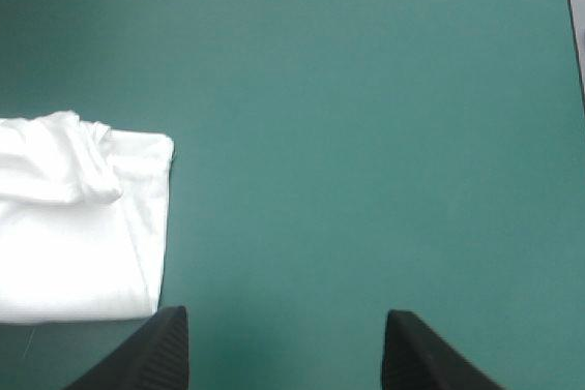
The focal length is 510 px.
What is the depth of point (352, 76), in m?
0.362
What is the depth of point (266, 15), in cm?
36.4
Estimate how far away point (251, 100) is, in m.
0.350
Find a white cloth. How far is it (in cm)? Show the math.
Position in the image: (59, 198)
Opposite edges: (61, 112), (61, 320)
Span in the image = 320 − 112 = 208 px
Actual span ≈ 13.1 cm
Depth = focal length × actual span / span in the image = 510 × 13.1 / 208 = 32.1 cm
